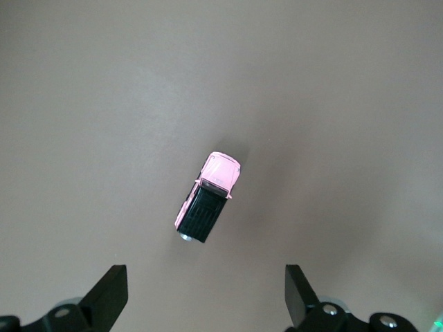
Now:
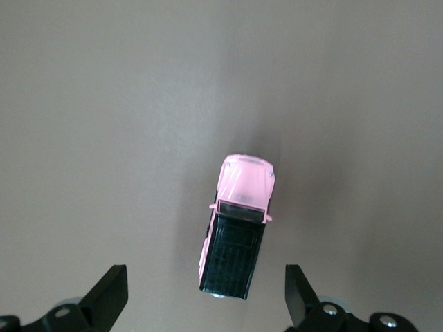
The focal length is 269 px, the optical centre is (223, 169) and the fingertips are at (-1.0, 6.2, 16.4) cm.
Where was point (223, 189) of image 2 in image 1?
[205, 172]
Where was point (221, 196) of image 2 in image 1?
[203, 176]
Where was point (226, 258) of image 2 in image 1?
[198, 214]
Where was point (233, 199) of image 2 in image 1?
[211, 179]
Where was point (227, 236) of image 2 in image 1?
[202, 201]
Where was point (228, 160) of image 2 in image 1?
[213, 154]
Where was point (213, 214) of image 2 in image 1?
[195, 185]
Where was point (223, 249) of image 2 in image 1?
[198, 208]
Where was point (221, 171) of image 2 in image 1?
[207, 160]
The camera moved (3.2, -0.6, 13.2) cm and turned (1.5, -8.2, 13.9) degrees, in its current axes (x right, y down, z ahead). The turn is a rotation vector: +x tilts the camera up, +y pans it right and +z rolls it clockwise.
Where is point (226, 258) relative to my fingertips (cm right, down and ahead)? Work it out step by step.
In image 1: (198, 214)
Lens distortion: small
Corrected for the turn = (198, 214) rotated by (-1.5, 8.2, -13.9) degrees = (249, 221)
Parallax in y = 221 - 258 = -37 px
Pixels from centre = 221 - 169 = 52 px
Depth = (focal length · move down - pixels from centre · move ahead) / parallax = (269 · (-0.6) - 52 · 13.2) / (-37) = (-161.4 - 686.4) / (-37) = -847.8 / (-37) = 22.9 cm
Right of the camera = (x - centre x) · depth / focal length = (226 - 223) · 22.9 / 269 = 0.3 cm
Down from the camera = (y - centre y) · depth / focal length = (258 - 169) · 22.9 / 269 = 7.6 cm
Offset = (right, down, depth) - fingertips = (0.3, 7.6, 22.9) - (-1.0, 6.2, 16.4) = (1.3, 1.4, 6.5) cm
Between the fingers? no
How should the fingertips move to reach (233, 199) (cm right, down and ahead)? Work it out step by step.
In image 1: (211, 179)
Lens distortion: small
Corrected for the turn = (211, 179) rotated by (-1.5, 8.2, -13.9) degrees = (253, 184)
Parallax in x = 253 - 233 = 20 px
Pixels from centre = 253 - 223 = 30 px
Depth = (focal length · move right - pixels from centre · move ahead) / parallax = (269 · 3.2 - 30 · 13.2) / 20 = (860.8 - 396) / 20 = 464.8 / 20 = 23.2 cm
Right of the camera = (x - centre x) · depth / focal length = (233 - 223) · 23.2 / 269 = 0.9 cm
Down from the camera = (y - centre y) · depth / focal length = (199 - 169) · 23.2 / 269 = 2.6 cm
Offset = (right, down, depth) - fingertips = (0.9, 2.6, 23.2) - (-1.0, 6.2, 16.4) = (1.9, -3.6, 6.8) cm
Between the fingers? no
